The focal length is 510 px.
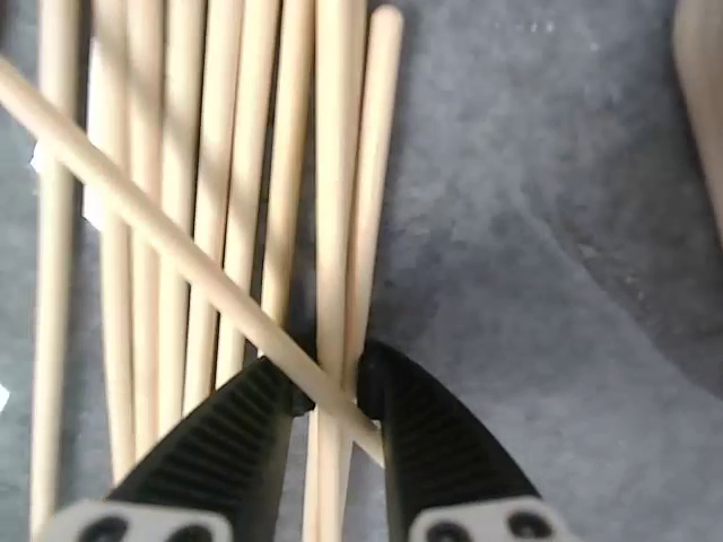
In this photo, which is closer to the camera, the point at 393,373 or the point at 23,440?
the point at 393,373

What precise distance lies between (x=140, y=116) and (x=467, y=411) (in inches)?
3.35

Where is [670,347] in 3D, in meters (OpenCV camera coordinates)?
(0.071, 0.018, 0.122)

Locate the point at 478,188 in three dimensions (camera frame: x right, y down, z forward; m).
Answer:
(0.022, -0.017, 0.105)

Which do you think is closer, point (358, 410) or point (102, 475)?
point (358, 410)

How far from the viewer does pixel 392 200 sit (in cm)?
10.7

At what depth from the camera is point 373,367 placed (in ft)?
0.371

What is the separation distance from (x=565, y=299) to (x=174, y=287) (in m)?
0.087

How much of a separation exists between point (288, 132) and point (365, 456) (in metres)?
0.086

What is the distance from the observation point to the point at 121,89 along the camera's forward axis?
3.79 inches

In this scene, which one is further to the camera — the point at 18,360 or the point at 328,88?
the point at 18,360

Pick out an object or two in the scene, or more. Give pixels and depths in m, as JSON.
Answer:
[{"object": "diagonal stick", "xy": [148, 216], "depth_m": 0.093}]

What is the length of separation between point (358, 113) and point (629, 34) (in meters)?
0.052

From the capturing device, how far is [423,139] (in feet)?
0.332

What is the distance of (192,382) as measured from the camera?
117 mm

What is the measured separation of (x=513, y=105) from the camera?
0.099 metres

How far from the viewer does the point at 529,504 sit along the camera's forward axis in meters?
0.076

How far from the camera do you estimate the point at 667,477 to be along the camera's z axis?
0.455 feet
